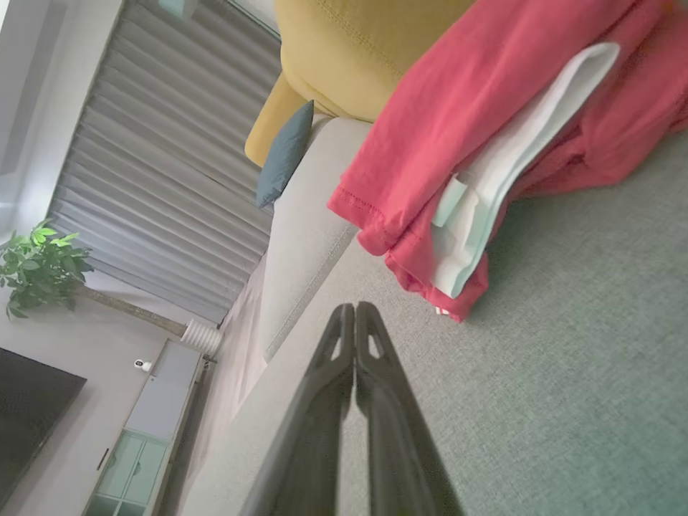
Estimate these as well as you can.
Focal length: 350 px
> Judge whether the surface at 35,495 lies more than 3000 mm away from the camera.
No.
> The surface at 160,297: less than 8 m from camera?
Yes.
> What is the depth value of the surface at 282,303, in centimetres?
72.4 cm.
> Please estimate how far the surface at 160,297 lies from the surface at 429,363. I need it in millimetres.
4488 mm.
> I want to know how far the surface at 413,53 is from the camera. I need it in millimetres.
498 mm.
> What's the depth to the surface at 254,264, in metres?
4.082 m.
